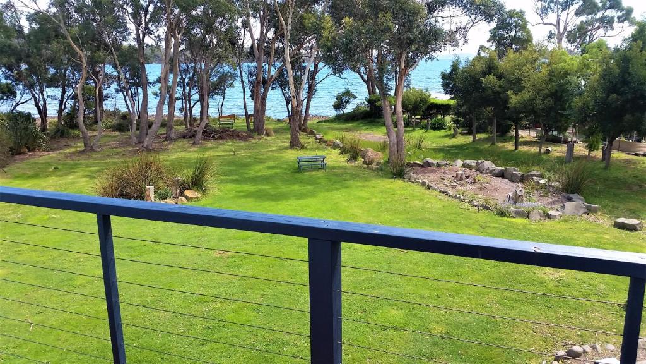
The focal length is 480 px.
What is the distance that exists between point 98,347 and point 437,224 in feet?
18.9

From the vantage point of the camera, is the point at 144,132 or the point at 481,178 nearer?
the point at 481,178

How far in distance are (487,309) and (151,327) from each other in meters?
3.08

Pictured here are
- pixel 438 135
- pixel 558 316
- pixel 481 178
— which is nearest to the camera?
pixel 558 316

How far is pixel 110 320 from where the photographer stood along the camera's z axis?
1711 millimetres

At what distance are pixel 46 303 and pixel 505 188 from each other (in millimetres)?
9200

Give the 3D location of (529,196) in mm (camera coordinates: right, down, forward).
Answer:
(4208, 302, 9844)

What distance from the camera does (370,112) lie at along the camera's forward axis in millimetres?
30453

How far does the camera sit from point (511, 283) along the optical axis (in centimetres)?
538

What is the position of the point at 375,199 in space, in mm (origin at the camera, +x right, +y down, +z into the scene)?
(1104, 364, 10133)

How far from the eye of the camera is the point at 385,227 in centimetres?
124

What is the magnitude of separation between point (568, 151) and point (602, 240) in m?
8.76

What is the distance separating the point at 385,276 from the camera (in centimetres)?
549

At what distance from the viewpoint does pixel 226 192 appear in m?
10.5

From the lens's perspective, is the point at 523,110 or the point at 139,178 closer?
the point at 139,178

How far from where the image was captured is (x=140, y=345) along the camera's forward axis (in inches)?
147

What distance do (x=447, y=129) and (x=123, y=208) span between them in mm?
24369

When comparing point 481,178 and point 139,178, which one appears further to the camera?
point 481,178

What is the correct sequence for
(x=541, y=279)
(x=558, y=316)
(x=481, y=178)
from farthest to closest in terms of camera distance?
(x=481, y=178) > (x=541, y=279) > (x=558, y=316)

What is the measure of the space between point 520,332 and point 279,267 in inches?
109

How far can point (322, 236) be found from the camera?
1.24m

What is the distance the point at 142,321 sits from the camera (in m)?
4.22

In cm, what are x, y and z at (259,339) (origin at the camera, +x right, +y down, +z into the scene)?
(-52, 129, 396)
